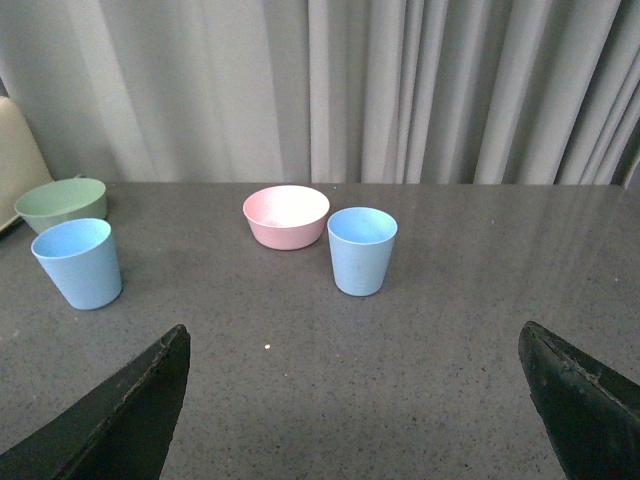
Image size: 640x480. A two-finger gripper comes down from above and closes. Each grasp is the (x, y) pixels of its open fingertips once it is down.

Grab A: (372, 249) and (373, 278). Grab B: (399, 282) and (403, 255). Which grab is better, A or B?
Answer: A

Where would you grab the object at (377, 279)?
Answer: [[321, 254], [397, 263]]

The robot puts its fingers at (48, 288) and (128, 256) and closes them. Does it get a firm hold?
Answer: Yes

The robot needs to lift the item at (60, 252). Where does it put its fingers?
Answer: [[35, 273], [122, 246]]

